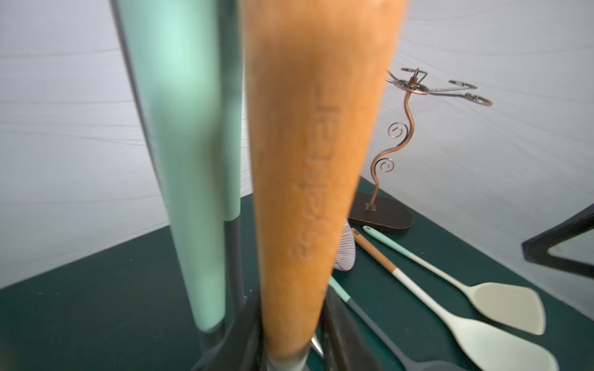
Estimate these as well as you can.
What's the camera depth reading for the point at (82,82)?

0.298 m.

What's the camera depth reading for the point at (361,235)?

0.486 m.

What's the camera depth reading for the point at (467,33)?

0.446 m.

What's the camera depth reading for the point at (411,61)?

0.542 m.

